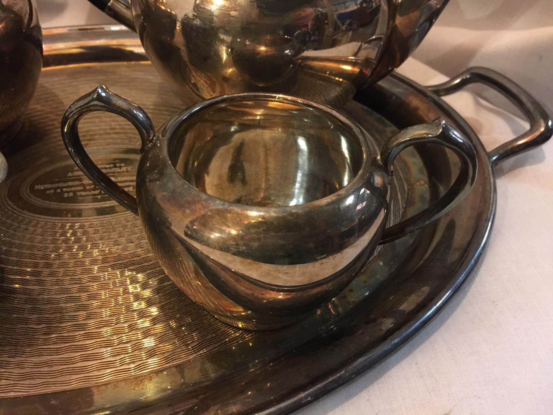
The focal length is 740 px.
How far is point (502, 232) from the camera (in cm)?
32.3
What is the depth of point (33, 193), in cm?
30.7
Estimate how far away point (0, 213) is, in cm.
29.5
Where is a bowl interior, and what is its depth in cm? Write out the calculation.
Position in the image: (266, 152)
Edge pixels: (170, 147), (362, 156)
Apparent span = √((362 - 170)² + (156 - 147)²) = 192 px
Actual span ≈ 7.8 cm
Depth = focal length · actual span / apparent span = 740 · 7.8 / 192 = 30.1 cm
